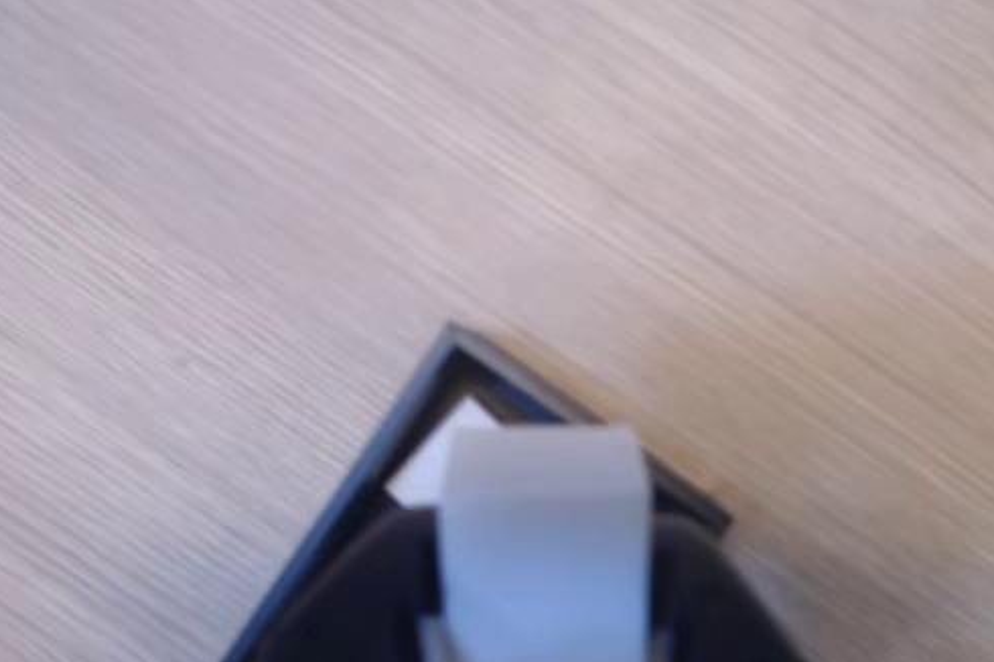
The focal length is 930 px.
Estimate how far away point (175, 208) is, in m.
0.177
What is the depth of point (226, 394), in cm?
17.7
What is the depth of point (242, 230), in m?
0.177
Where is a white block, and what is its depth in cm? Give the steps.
Pixel: (577, 589)
Opposite edges: (441, 559), (650, 559)
Size in the image = 650 - 441 = 209 px
True size ~ 2.7 cm
Depth = focal length * true size / size in the image = 930 * 2.7 / 209 = 12.0 cm
